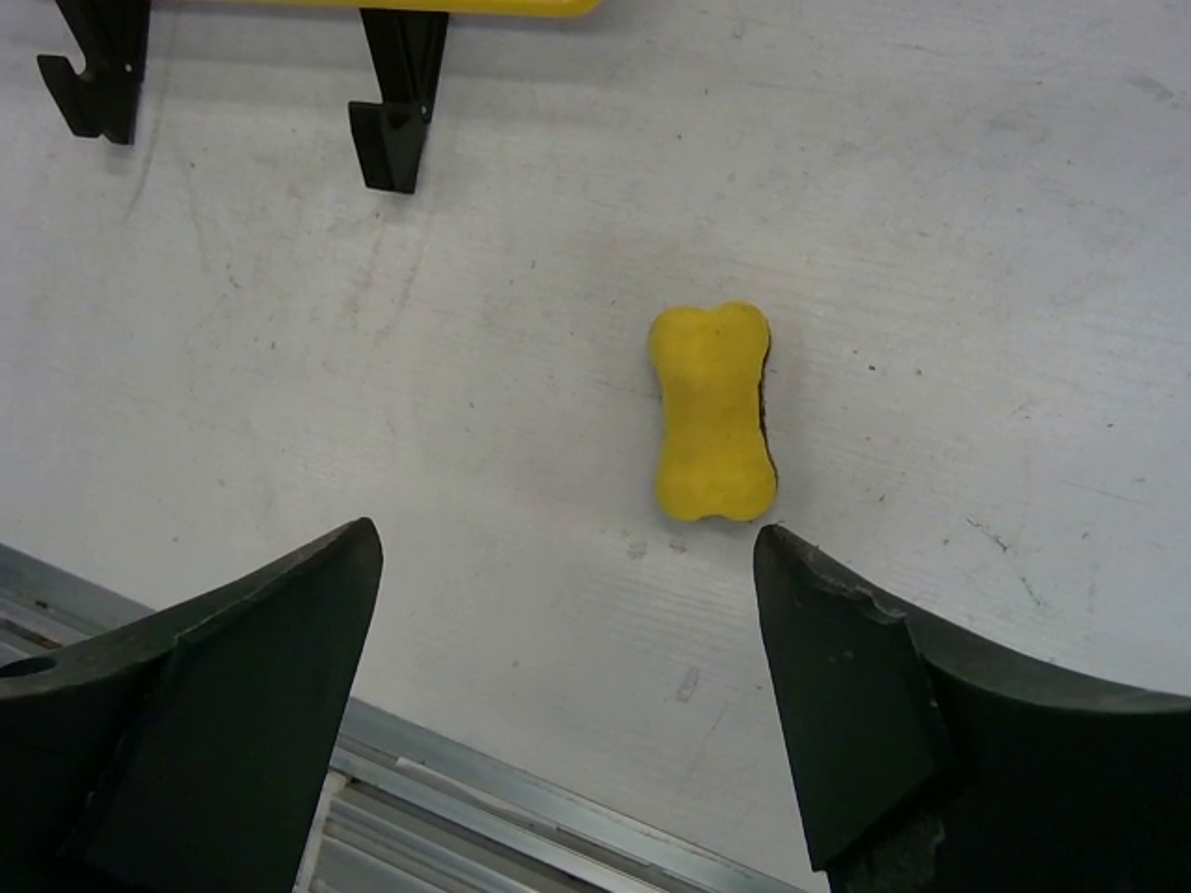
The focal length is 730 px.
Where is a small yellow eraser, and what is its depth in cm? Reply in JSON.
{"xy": [709, 354], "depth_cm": 24.1}
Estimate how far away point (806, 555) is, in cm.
12.3
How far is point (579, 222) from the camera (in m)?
0.270
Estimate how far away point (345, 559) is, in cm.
12.9
